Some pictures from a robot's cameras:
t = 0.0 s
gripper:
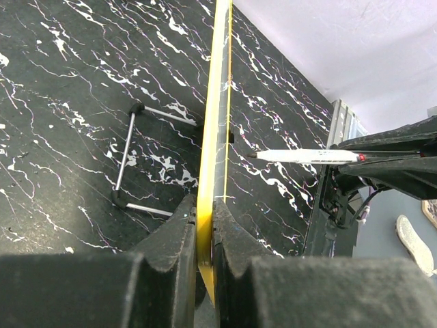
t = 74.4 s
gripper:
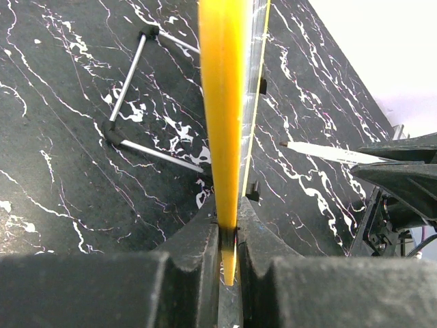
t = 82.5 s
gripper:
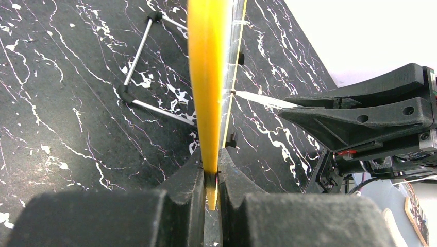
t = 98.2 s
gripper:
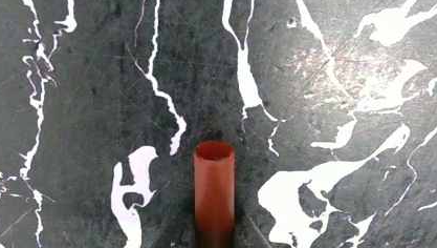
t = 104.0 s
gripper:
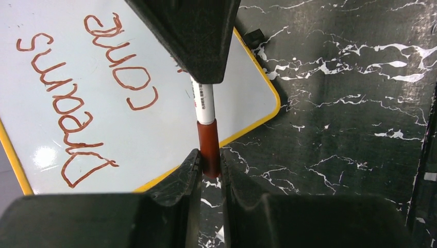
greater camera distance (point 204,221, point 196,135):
Point 204,221.
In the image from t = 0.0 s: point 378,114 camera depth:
82 cm.
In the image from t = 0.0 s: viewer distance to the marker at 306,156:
20 cm.
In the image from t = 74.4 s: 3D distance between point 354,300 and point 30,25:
32 cm.
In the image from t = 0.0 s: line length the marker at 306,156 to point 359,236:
51 cm.
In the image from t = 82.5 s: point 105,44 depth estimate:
27 cm.
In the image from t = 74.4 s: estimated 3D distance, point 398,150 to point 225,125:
20 cm.
